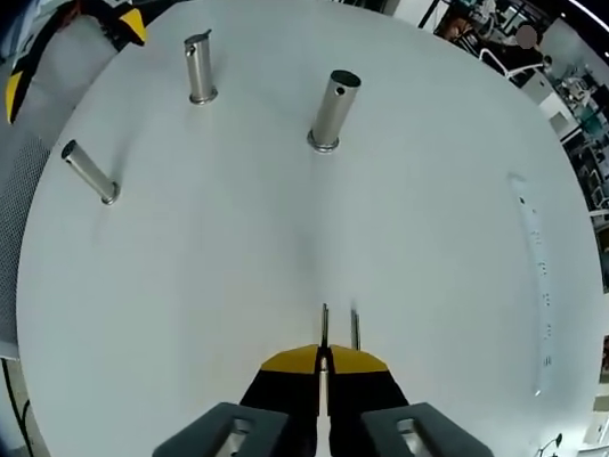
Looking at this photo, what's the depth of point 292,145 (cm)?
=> Maybe 18.5 cm.
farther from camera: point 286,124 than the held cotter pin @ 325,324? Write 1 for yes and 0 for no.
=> 1
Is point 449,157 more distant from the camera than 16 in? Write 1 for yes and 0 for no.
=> 0
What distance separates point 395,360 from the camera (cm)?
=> That's 14.0 cm.
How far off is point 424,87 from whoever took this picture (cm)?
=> Point 424,87 sits about 26.1 cm away.
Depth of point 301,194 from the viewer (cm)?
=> I'd say 17.1 cm.
